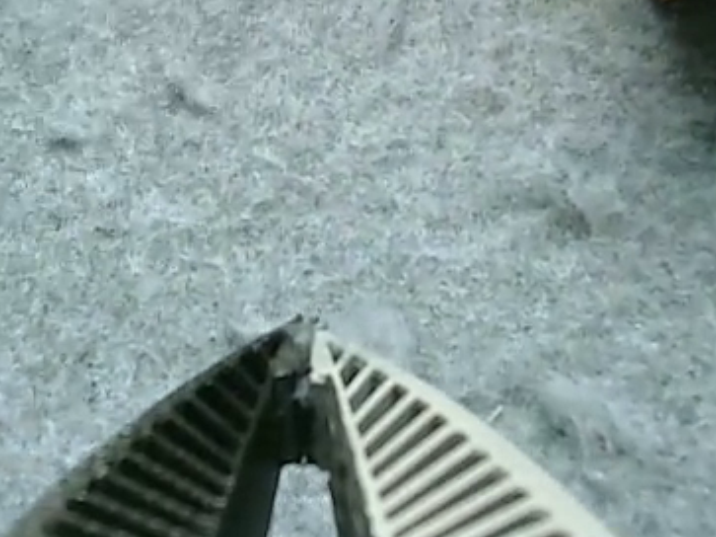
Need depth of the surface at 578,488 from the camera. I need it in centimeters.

It's roughly 14.8 cm from the lens.

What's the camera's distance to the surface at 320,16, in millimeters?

183 mm, roughly.

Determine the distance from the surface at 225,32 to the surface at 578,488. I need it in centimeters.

Around 11.5 cm.

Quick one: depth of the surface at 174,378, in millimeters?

Roughly 172 mm from the viewpoint.

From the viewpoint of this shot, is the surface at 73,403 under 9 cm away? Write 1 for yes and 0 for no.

0

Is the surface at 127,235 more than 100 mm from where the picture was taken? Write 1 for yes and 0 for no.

1

